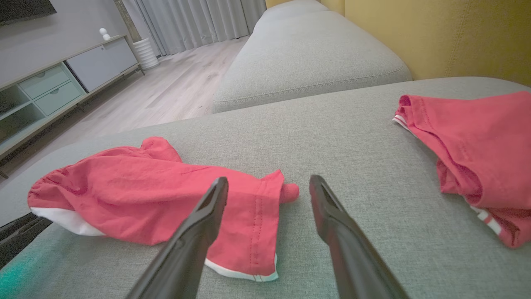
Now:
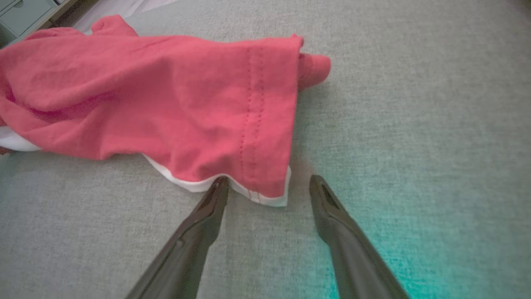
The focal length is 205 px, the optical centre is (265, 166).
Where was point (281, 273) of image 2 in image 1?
out of view
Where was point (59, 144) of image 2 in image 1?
[124, 233]
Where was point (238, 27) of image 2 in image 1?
[245, 152]
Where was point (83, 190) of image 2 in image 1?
[134, 266]
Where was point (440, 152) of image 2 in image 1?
hidden
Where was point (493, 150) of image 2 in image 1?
[392, 240]
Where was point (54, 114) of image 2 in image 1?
[120, 211]
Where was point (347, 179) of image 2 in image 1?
[311, 259]
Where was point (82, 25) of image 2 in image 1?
[104, 111]
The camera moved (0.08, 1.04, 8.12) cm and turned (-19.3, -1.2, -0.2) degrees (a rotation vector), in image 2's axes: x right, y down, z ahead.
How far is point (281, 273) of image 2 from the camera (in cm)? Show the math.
Match in image 1: out of view, so can't triangulate
Estimated depth ≈ 8.8 cm
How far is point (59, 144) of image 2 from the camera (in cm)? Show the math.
Match in image 1: (124, 233)
Lens distortion: too large to triangulate
Estimated depth ≈ 13.0 cm
